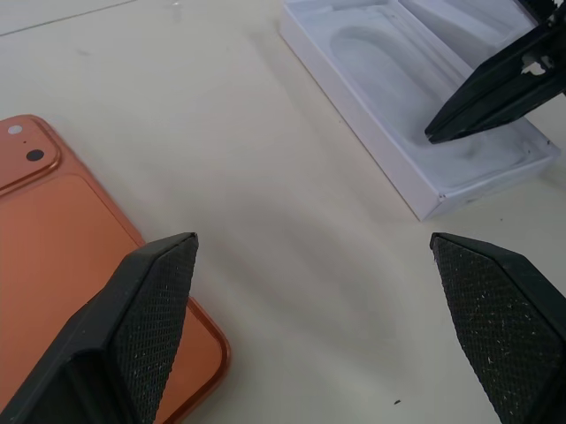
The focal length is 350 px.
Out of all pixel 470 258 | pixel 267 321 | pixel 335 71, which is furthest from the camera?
pixel 335 71

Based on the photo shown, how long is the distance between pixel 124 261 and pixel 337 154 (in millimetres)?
153

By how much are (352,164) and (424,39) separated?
0.123 meters

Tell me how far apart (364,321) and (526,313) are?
0.311ft

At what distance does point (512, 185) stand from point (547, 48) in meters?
0.078

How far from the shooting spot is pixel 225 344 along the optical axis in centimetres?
13.6

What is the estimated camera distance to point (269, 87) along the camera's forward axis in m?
0.225

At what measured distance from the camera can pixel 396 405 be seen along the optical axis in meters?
0.135

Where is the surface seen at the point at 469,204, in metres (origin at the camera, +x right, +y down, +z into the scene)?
(0.106, -0.005, 0.199)

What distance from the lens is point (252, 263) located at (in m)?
0.161

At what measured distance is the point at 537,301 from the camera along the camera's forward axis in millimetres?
63

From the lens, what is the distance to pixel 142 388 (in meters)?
0.065

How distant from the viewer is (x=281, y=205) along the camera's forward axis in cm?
18.1

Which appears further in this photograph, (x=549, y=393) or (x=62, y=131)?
(x=62, y=131)

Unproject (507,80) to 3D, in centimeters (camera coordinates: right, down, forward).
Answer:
(11.0, -6.6, 16.9)

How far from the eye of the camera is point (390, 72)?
0.230m

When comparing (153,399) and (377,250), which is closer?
(153,399)

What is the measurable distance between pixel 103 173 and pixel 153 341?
13.2cm

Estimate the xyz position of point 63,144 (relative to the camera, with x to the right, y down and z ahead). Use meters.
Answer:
(-0.108, -0.034, 0.169)

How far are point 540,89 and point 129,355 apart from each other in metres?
0.199

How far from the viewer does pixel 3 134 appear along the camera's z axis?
0.162 metres

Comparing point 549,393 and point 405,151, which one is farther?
point 405,151

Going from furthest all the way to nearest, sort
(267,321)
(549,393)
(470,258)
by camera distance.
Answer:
(267,321) > (470,258) > (549,393)
